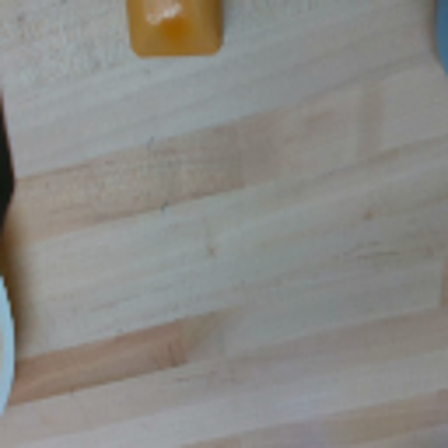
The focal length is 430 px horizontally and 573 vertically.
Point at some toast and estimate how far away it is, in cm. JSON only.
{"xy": [173, 26], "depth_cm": 21.1}
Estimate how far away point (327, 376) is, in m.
0.357
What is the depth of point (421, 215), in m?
0.295
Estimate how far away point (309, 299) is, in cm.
32.3
